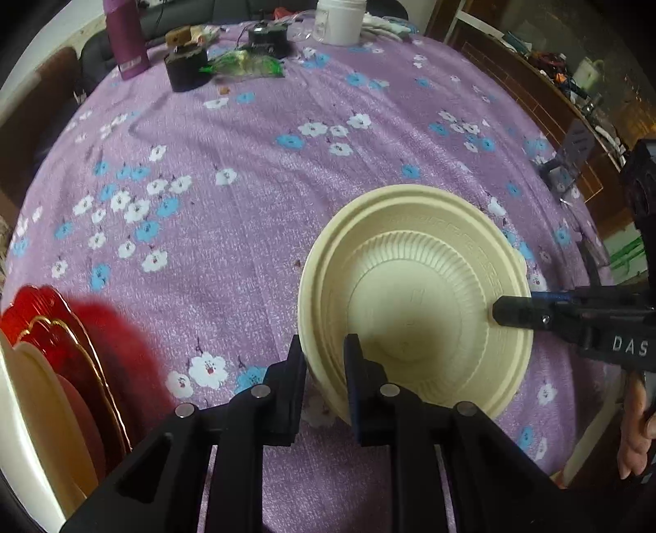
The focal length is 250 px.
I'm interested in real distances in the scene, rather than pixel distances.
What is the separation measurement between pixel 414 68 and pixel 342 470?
1.711 ft

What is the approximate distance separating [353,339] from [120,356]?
0.506ft

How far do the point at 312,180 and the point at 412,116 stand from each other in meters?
0.167

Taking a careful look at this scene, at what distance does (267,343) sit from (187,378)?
0.186 ft

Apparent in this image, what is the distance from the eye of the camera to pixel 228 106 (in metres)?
0.211

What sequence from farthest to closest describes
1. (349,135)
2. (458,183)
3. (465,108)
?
(465,108) → (349,135) → (458,183)

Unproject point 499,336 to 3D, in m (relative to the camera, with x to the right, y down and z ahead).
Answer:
(0.115, 0.040, 0.136)

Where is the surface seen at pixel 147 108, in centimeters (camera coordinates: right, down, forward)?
(-23.0, -21.5, 20.6)

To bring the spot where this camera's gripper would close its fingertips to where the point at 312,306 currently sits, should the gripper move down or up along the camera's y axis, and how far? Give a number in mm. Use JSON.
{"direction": "up", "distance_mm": 22}

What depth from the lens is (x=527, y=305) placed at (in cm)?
11.1

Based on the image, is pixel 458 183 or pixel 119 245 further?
pixel 458 183

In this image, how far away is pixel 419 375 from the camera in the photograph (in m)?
0.145

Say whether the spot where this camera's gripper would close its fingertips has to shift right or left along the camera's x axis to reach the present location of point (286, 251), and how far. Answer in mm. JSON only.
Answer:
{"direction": "left", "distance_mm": 27}

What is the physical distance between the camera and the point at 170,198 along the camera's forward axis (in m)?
0.169

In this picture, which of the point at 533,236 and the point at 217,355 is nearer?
the point at 217,355

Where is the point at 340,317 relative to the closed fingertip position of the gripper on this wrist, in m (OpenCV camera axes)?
(0.008, -0.011, 0.012)

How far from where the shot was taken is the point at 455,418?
0.063m

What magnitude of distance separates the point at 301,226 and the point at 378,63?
0.339 metres

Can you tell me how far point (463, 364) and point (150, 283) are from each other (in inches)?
8.72

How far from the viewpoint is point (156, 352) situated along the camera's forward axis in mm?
129

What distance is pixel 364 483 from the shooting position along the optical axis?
11.7cm

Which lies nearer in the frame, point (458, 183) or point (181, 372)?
point (181, 372)

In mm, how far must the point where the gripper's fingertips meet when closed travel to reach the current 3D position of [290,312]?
34

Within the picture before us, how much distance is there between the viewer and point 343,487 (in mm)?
115

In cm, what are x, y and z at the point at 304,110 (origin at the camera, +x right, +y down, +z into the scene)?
(-2.3, -17.2, 22.0)

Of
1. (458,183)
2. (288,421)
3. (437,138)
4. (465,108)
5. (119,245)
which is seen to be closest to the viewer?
(288,421)

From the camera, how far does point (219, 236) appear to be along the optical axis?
0.164m
